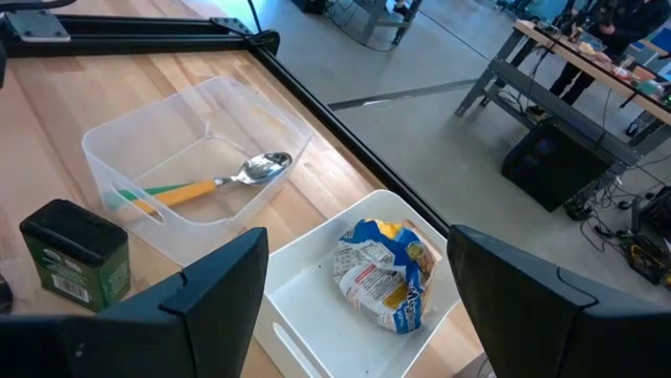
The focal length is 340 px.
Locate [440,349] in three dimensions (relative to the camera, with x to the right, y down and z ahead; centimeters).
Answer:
(11.6, 17.5, 36.7)

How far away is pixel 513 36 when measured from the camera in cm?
244.2

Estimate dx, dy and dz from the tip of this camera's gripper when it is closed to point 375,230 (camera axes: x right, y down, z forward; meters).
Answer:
(0.027, 0.020, 0.196)

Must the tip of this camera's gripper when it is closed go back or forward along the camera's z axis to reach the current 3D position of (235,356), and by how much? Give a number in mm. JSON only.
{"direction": "back", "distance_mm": 29}

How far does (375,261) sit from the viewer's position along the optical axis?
1.011 feet

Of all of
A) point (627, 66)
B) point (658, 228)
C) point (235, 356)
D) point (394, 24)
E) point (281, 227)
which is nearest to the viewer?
point (235, 356)

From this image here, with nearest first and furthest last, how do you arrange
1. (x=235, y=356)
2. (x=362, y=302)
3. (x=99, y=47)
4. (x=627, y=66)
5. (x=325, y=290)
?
(x=235, y=356) → (x=362, y=302) → (x=325, y=290) → (x=99, y=47) → (x=627, y=66)

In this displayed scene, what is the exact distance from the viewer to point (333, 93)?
8.098 ft

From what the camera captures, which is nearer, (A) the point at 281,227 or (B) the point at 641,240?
(A) the point at 281,227

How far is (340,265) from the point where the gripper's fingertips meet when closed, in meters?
0.224

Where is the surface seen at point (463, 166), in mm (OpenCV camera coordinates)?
(928, -151, 2428)

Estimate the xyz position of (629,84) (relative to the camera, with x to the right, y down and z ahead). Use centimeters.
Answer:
(183.0, -63.6, 208.3)

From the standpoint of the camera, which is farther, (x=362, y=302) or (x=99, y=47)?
(x=99, y=47)

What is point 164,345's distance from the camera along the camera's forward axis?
0.171ft

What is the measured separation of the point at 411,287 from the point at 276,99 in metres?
0.394

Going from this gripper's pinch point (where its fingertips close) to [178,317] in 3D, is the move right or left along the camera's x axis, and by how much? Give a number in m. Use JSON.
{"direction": "left", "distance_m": 0.037}

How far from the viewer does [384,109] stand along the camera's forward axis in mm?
2575

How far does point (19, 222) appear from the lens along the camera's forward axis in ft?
0.962

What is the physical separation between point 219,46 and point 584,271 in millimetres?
2460

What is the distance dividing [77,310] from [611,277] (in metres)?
2.805

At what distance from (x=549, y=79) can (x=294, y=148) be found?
3.297 meters

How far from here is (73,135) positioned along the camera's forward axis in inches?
14.68

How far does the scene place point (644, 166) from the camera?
3.530m

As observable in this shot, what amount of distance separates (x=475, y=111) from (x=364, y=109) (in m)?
1.314

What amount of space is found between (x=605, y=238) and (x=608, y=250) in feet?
0.394

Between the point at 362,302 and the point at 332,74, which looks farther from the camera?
the point at 332,74

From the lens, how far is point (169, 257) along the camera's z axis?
32.4cm
